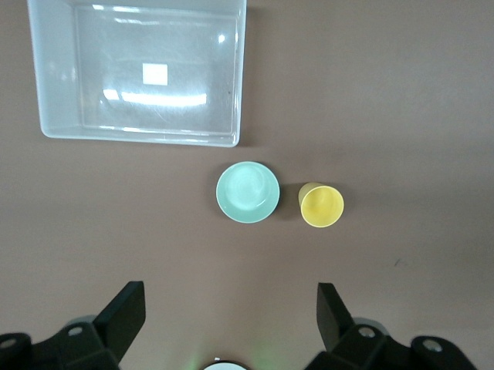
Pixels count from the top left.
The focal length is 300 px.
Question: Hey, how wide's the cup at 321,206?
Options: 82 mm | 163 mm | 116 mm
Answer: 82 mm

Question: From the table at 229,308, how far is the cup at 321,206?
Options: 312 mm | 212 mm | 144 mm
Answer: 312 mm

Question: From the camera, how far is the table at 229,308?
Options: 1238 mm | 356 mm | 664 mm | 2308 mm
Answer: 664 mm

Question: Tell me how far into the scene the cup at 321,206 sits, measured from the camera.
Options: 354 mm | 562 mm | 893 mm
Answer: 562 mm

